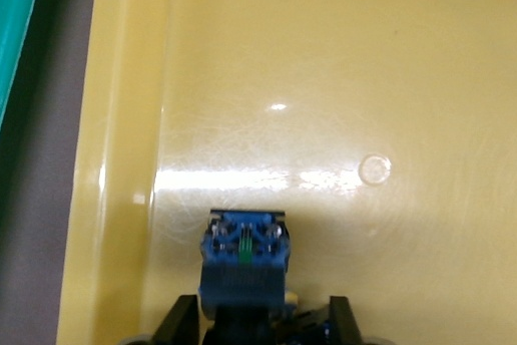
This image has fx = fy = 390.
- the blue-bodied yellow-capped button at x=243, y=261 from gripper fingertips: 3.3 cm.
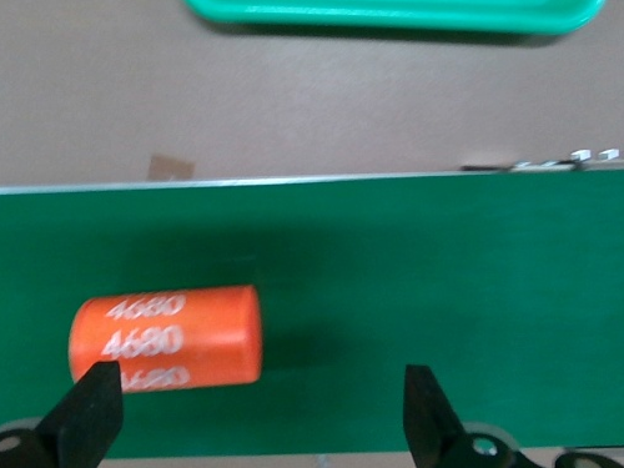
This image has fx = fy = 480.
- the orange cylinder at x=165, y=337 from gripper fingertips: 5.6 cm.
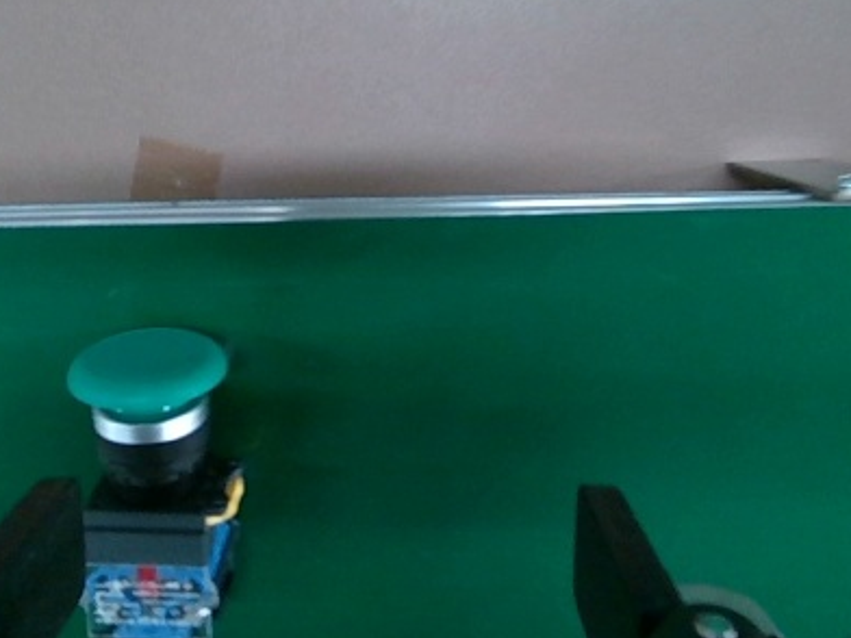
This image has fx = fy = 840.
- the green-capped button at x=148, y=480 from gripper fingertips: 6.9 cm.
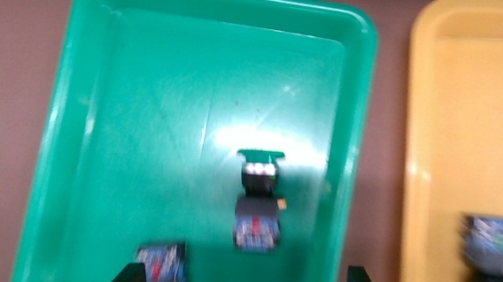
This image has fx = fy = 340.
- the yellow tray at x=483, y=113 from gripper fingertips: 23.8 cm.
